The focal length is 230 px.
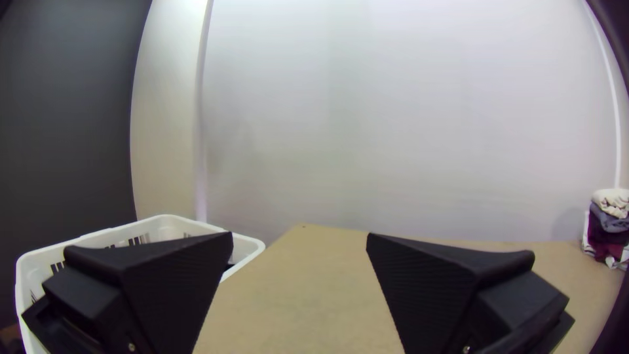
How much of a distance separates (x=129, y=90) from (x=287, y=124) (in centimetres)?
95.6

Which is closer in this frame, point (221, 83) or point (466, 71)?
point (466, 71)

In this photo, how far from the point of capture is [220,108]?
0.712m

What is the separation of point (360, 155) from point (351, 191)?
0.336 ft

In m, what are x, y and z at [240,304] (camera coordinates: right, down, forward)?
(-0.082, 0.173, 0.276)

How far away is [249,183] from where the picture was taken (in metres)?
0.715

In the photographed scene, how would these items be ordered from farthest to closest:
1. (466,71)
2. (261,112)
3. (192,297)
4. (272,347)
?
(261,112)
(466,71)
(272,347)
(192,297)

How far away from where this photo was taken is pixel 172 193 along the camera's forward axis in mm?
856

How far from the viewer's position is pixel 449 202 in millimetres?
506

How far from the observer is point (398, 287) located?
7.6 cm

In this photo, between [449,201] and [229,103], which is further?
[229,103]

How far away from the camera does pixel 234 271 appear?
1.210ft

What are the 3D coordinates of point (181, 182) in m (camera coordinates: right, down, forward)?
(-0.472, 0.005, 0.823)

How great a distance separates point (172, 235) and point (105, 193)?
2.015ft

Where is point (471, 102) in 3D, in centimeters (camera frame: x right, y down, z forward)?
(45.8, -20.9, 44.3)

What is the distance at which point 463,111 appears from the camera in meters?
0.457

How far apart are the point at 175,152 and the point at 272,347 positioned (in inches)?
32.64

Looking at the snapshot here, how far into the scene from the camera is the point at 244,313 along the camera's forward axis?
0.847 feet

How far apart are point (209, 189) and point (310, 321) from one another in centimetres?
64.7

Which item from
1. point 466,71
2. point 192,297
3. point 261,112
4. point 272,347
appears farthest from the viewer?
point 261,112

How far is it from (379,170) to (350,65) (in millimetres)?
296

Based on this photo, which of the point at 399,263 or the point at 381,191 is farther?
the point at 381,191

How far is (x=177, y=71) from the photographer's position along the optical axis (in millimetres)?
755
